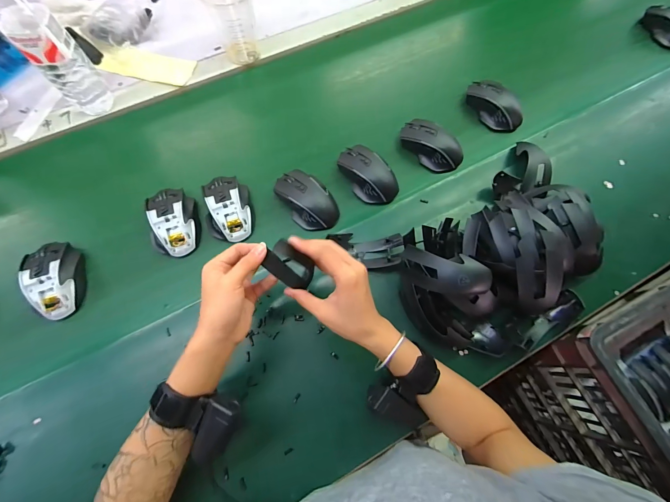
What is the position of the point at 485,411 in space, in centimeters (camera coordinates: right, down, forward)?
(18.4, 19.6, 38.4)

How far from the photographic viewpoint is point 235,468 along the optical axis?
0.401 meters

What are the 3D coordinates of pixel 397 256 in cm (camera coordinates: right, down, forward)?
(9.1, 0.8, 46.1)

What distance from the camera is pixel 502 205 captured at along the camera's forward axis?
47.9cm

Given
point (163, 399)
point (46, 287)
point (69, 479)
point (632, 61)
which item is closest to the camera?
point (163, 399)

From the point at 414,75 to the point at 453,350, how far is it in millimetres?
524

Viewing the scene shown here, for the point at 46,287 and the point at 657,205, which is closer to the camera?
the point at 46,287

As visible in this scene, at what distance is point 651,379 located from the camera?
23.65 inches

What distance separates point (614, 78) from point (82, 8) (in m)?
1.109

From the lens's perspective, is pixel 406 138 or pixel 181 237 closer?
pixel 181 237

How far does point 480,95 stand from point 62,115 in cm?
76.9

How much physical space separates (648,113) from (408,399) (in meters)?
0.721

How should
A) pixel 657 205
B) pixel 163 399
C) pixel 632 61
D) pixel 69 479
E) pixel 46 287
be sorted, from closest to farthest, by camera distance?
pixel 163 399
pixel 69 479
pixel 46 287
pixel 657 205
pixel 632 61

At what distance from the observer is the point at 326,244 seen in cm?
35.6

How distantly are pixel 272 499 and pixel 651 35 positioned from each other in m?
1.137

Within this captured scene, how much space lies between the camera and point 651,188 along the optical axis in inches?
21.62

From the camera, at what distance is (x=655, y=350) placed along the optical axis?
62.9 cm

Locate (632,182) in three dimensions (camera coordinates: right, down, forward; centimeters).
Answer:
(51.6, -11.9, 54.7)

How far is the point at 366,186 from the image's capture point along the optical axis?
532 mm

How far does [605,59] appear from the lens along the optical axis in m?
0.696

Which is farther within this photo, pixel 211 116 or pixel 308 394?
pixel 211 116

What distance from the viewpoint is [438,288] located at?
41.6 centimetres

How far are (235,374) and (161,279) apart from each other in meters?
0.225
